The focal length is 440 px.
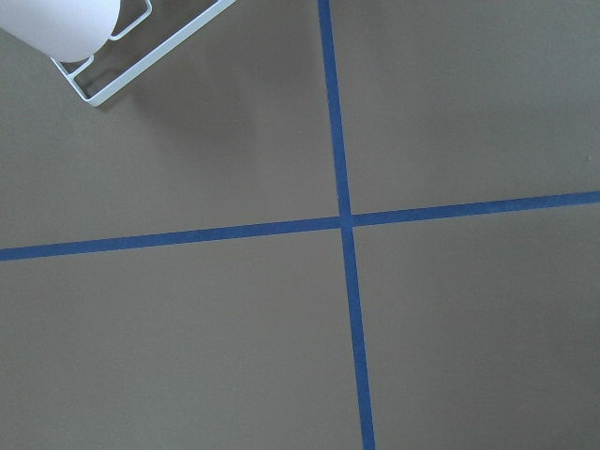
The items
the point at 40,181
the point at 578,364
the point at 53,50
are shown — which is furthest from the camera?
the point at 40,181

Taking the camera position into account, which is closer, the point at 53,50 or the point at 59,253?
the point at 53,50

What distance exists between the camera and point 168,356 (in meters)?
0.365

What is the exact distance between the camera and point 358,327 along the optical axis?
36.0 cm

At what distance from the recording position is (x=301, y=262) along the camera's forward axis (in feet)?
1.194

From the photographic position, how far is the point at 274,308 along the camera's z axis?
1.192 ft

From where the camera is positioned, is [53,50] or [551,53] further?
[551,53]

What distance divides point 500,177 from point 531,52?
11.0 cm

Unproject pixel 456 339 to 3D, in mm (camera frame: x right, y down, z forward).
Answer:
(127, 92, 357)

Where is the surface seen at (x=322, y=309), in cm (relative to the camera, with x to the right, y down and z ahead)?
(1.9, 6.8, 36.2)

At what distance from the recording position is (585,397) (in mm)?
351

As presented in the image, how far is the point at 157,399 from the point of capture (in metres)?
0.364

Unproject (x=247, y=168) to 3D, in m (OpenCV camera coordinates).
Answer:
(-0.045, -0.050, 0.369)

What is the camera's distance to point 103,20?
0.926ft

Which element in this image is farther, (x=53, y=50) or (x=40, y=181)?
(x=40, y=181)

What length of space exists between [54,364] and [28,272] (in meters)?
0.081

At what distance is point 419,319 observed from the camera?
1.176ft

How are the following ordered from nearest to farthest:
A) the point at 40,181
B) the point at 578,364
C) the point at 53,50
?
the point at 53,50 < the point at 578,364 < the point at 40,181

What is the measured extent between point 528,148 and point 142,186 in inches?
12.82

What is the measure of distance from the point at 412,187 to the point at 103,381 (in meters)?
0.306

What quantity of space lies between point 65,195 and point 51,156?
0.120 ft

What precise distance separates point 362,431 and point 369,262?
0.138 metres

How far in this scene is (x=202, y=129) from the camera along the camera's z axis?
372mm
